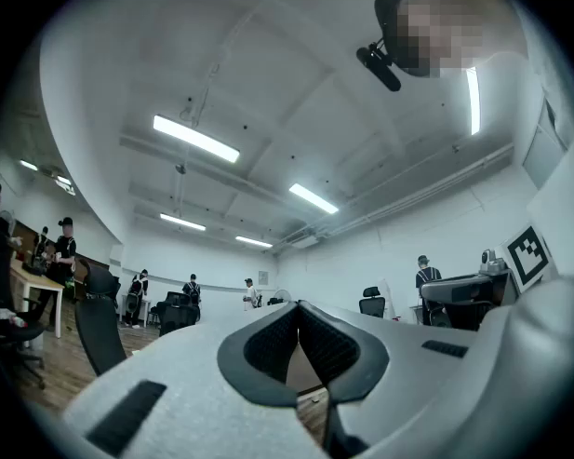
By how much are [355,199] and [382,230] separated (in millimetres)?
1119

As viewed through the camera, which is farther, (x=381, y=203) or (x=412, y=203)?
(x=381, y=203)

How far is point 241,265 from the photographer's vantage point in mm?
5150

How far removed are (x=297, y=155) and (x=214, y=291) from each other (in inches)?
186.09

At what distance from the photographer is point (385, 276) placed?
107.71 inches

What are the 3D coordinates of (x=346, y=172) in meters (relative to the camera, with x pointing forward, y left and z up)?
(3.030, -1.390, 1.348)

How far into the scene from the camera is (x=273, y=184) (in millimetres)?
3332

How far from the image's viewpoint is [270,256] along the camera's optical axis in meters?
6.054

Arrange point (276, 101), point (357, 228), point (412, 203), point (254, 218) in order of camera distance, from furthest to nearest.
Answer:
point (254, 218) > point (357, 228) > point (412, 203) > point (276, 101)

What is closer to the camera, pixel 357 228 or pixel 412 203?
pixel 412 203

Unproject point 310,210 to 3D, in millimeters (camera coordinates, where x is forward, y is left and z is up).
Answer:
(3979, -666, 537)

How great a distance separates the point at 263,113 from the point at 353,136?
1669 millimetres

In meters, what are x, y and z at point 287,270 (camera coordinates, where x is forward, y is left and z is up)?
(5.492, 0.005, -1.640)

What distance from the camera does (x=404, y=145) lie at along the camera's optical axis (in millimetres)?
2223

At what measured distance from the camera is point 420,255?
2218 millimetres

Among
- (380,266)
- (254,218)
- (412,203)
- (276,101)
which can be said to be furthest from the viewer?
(254,218)

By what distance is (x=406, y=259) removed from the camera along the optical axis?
8.109ft

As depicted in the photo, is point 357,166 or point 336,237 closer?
point 357,166

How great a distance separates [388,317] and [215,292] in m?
4.982

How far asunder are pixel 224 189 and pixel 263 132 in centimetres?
170.0

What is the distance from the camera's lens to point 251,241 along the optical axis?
4358mm

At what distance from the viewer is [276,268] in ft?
19.749

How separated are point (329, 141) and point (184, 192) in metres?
3.619
